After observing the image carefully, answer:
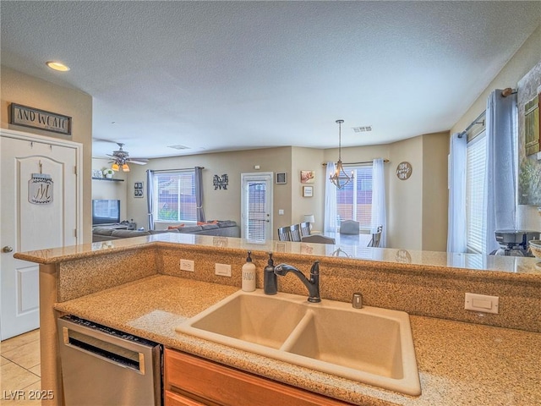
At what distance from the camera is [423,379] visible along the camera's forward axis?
2.52ft

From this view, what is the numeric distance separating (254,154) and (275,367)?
636cm

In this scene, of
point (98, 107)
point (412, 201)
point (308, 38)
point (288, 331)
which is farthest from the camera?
point (412, 201)

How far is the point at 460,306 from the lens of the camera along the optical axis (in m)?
1.14

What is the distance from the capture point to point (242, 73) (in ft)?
9.02

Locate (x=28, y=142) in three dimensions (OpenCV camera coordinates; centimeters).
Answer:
(-247, -62, 278)

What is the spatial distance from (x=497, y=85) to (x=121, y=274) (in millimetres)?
3677

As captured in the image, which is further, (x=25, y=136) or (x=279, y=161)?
(x=279, y=161)

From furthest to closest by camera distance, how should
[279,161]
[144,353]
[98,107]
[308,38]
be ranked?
[279,161]
[98,107]
[308,38]
[144,353]

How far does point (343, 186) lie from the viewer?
6.15 m

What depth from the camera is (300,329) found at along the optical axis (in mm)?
1120

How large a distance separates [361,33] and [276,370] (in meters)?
2.28

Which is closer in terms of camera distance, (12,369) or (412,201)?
(12,369)

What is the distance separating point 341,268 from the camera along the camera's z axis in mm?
1330

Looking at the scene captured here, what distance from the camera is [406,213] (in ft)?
18.4

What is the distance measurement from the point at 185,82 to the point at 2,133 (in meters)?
1.78

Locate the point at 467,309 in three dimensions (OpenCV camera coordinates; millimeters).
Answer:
(810, 441, 1127)

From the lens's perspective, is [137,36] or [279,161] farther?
[279,161]

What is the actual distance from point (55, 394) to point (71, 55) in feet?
8.54

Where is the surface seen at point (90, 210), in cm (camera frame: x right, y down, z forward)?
(-223, 9, 339)

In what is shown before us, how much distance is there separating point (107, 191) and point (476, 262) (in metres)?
9.30

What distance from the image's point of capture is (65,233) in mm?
3111

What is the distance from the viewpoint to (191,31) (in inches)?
81.7
